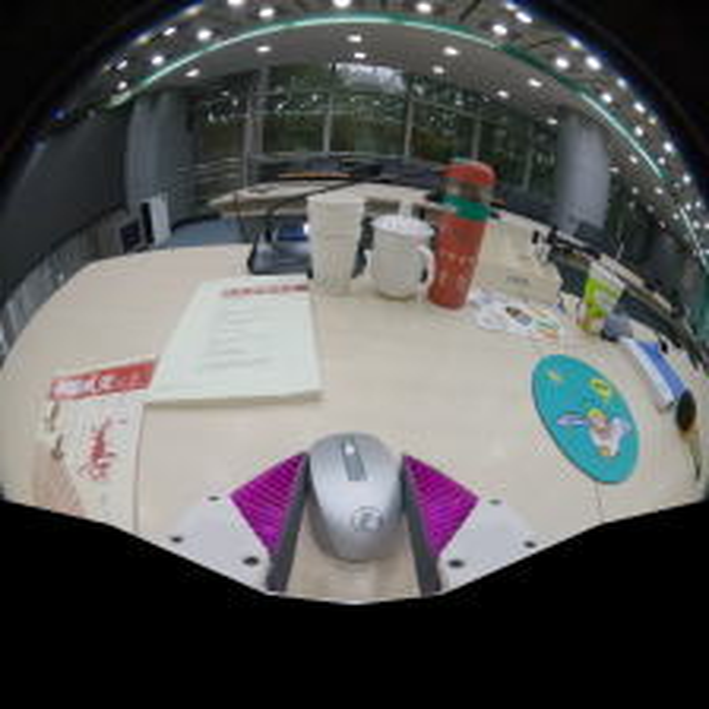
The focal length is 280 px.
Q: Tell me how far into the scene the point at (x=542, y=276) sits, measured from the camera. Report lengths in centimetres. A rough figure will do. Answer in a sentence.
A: From where the picture was taken, the point at (x=542, y=276) is about 44 cm away.
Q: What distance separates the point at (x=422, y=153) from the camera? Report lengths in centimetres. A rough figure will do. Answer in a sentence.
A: In this image, the depth of the point at (x=422, y=153) is roughly 382 cm.
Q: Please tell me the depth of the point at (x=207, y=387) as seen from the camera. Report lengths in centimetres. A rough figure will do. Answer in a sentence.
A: The depth of the point at (x=207, y=387) is 23 cm.
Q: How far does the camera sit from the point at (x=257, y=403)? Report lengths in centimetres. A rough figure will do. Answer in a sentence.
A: The estimated depth of the point at (x=257, y=403) from the camera is 24 cm.
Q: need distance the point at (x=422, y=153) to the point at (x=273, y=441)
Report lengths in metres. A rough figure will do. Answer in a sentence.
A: Measured in 3D, the distance from the point at (x=422, y=153) to the point at (x=273, y=441) is 5.24 m.
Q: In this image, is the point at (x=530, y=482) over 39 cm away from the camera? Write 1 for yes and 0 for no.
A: 0
